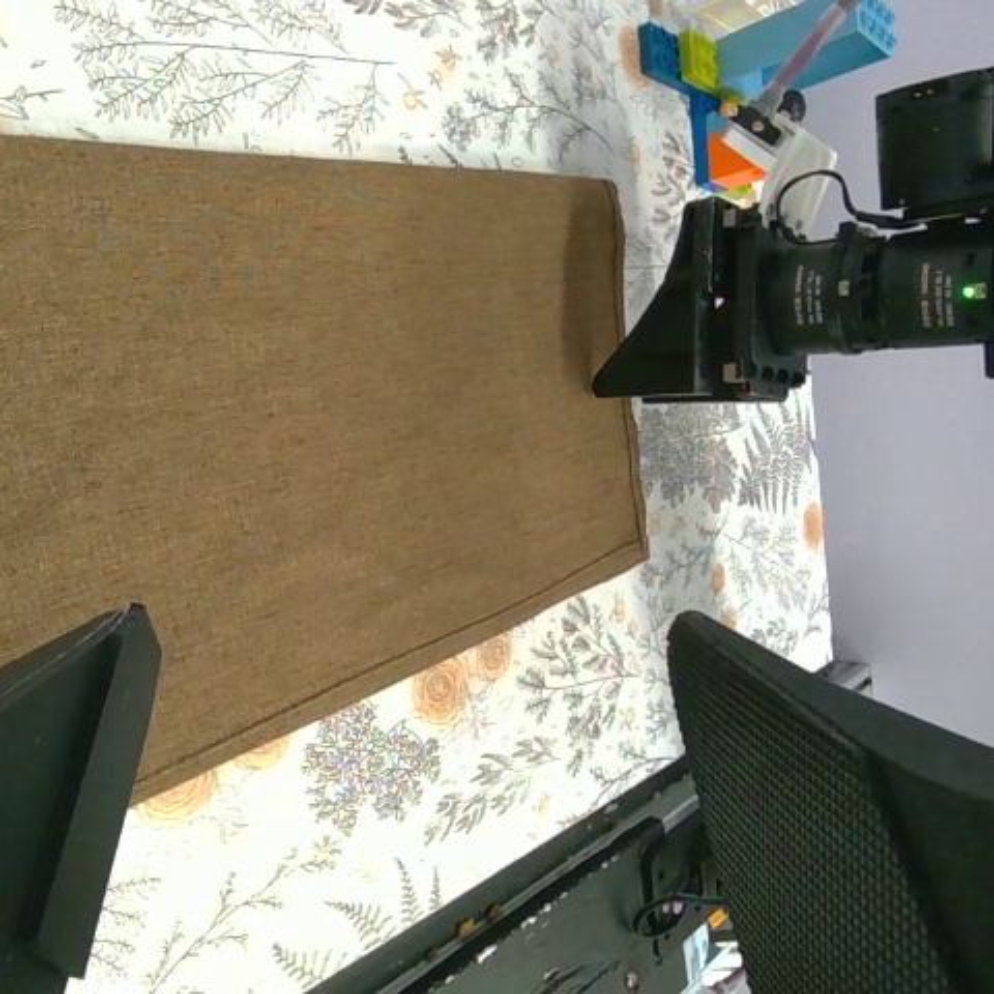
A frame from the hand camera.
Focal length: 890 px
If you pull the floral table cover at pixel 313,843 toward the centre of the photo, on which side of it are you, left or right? Right.
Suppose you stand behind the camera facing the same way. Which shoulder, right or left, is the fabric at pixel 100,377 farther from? Right.
